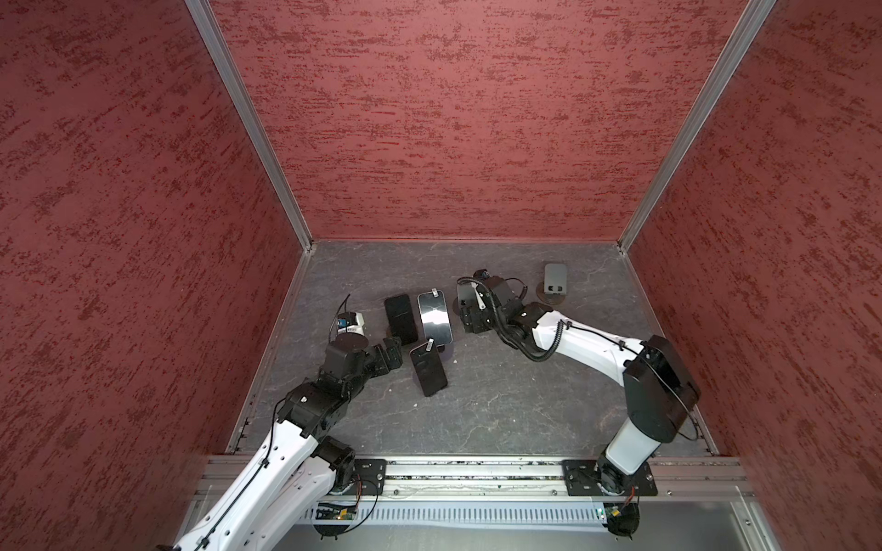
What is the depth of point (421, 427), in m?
0.826
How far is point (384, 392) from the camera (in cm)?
88.0
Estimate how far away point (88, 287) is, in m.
0.514
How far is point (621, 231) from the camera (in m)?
1.236
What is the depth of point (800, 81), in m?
0.644
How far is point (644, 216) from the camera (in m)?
1.152
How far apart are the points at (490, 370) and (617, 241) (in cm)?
73.8
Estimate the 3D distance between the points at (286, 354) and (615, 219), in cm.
117.0
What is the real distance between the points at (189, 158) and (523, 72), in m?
0.781
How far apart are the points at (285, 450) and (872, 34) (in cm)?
112.2
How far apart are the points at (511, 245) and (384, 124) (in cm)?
60.2
